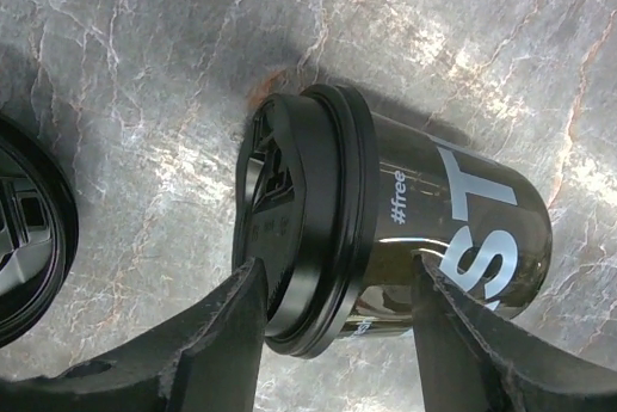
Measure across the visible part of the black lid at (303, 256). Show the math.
True size ≈ 8.3 cm
Endpoints: (298, 355), (312, 87)
Size in pixels = √((312 - 298)² + (355 - 87)²) = 268 px
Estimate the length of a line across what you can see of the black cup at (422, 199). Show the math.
True size ≈ 10.9 cm
Endpoints: (235, 236), (525, 179)
Size in pixels = √((525 - 235)² + (236 - 179)²) = 296 px
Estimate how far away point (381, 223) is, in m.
0.144
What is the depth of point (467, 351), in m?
0.084
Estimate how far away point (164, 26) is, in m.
0.180
